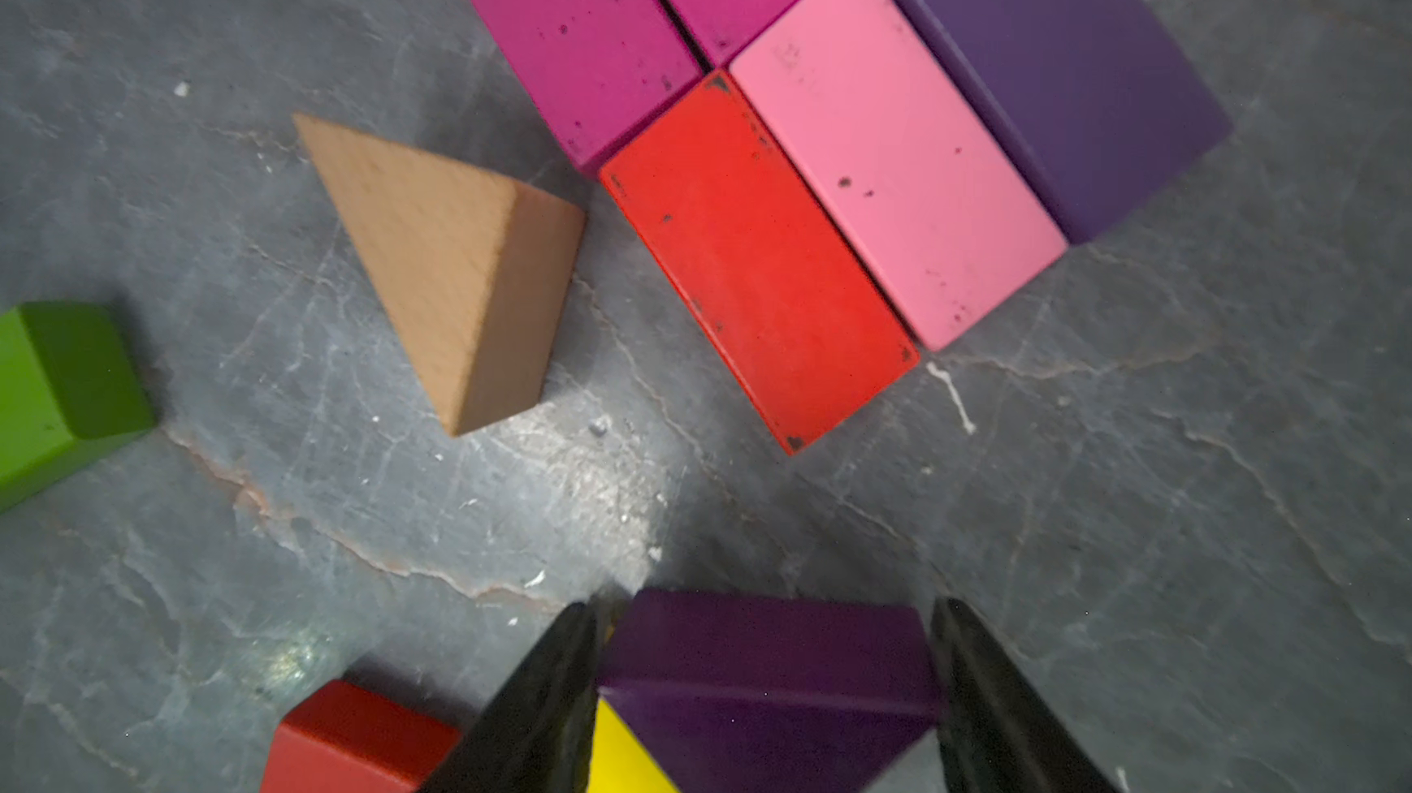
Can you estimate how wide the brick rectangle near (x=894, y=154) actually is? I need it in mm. 29 mm.
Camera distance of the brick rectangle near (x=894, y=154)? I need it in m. 0.094 m.
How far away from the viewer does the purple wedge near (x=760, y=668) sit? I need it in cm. 9.1 cm.
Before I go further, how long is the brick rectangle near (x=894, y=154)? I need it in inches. 2.4 in.
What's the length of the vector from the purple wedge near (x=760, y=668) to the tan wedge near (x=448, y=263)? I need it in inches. 3.2 in.
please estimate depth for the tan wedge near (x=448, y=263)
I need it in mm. 87 mm.
